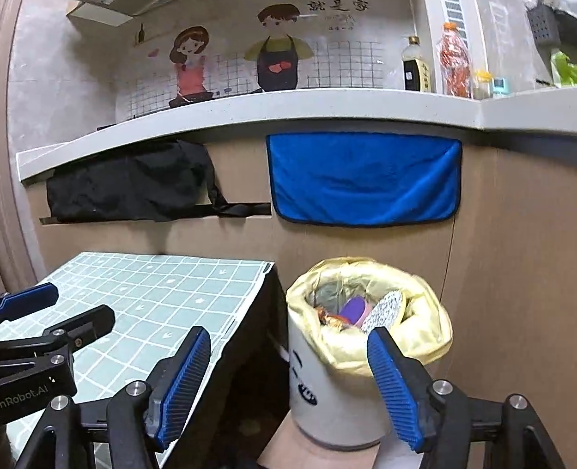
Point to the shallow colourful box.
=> not in frame
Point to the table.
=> [160, 293]
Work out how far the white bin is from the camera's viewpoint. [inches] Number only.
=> 14.5
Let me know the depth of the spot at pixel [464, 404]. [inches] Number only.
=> 2.5
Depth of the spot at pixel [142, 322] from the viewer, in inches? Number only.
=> 15.5
